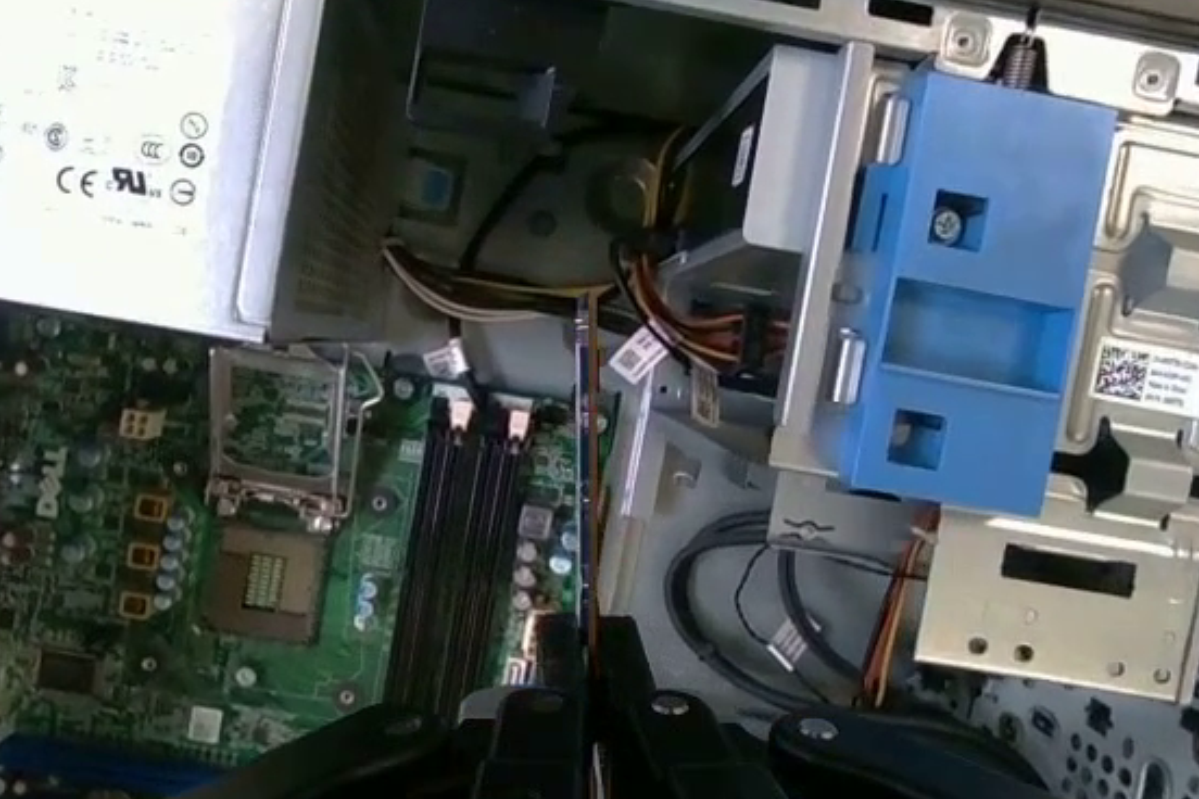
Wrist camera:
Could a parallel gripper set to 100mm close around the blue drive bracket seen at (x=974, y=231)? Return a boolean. true
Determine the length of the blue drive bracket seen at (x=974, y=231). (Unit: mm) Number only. 81
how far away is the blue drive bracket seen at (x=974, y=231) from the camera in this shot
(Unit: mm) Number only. 168
